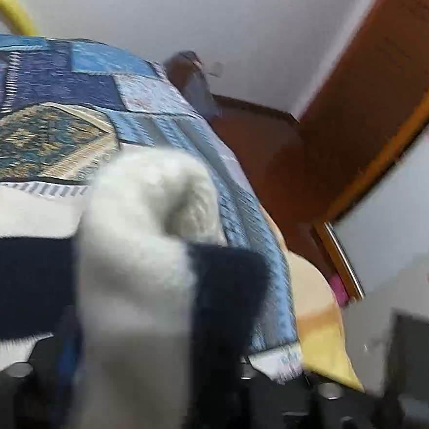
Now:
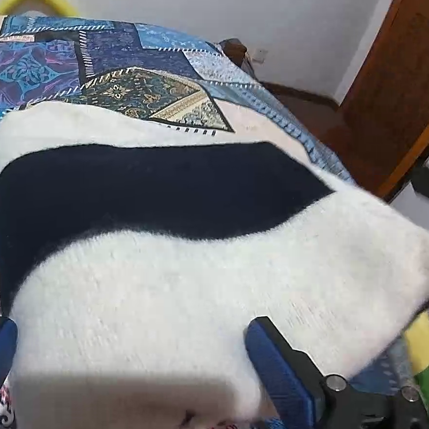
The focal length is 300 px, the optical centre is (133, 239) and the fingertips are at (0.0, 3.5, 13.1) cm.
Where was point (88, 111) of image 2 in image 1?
out of view
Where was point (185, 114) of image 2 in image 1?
[81, 168]
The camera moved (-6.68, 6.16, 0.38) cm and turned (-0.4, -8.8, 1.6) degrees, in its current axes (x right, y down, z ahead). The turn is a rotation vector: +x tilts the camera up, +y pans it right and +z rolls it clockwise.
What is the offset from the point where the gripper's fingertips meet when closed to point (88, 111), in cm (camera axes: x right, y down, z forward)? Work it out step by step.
Match in image 1: out of view, so can't triangulate
Depth ≈ 23.5 cm
Right of the camera ≈ -3.8 cm
Down from the camera ≈ -10.9 cm
Offset = (right, down, depth) − fingertips = (-3.8, -10.9, 23.5) − (0.0, 3.5, 13.1) = (-3.8, -14.4, 10.4) cm
Between the fingers? no
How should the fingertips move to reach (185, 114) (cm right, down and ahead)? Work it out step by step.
Match in image 1: (81, 168)
Lens distortion: too large to triangulate
Depth ≈ 30.5 cm
Right of the camera ≈ 5.7 cm
Down from the camera ≈ -13.7 cm
Offset = (right, down, depth) − fingertips = (5.7, -13.7, 30.5) − (0.0, 3.5, 13.1) = (5.7, -17.2, 17.4) cm
Between the fingers? no
